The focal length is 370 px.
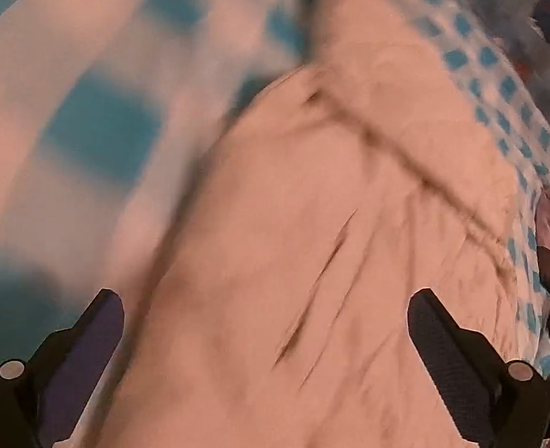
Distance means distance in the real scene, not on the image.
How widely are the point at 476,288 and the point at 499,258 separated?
120mm

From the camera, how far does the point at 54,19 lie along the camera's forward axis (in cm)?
14.1

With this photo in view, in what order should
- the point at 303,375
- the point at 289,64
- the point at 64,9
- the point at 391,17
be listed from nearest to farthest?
1. the point at 64,9
2. the point at 303,375
3. the point at 289,64
4. the point at 391,17

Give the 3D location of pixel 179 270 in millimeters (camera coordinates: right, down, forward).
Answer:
(-48, 24, 181)

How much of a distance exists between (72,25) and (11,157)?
0.258 feet

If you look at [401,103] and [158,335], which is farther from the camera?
[401,103]

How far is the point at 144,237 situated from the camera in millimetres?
174

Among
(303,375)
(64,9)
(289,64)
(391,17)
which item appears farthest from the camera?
(391,17)

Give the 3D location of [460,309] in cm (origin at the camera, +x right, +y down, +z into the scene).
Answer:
(20.3, 9.7, 36.2)

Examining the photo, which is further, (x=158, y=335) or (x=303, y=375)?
(x=303, y=375)

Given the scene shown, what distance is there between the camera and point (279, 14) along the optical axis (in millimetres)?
315

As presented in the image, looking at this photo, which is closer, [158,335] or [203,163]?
[158,335]

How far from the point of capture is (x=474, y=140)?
1.447 ft

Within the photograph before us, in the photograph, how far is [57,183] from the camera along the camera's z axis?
0.479 ft

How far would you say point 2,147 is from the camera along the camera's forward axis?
12.5cm

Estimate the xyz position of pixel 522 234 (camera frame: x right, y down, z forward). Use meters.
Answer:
(0.537, 0.035, 0.671)

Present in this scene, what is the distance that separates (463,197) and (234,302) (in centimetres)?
33.5

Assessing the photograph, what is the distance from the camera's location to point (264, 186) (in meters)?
0.227

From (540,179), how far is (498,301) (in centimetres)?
57.9

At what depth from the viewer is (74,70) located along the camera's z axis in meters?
0.156

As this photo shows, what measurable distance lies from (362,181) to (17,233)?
9.67 inches

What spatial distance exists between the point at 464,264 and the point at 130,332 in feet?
1.230

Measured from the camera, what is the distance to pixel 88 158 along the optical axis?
0.521 feet
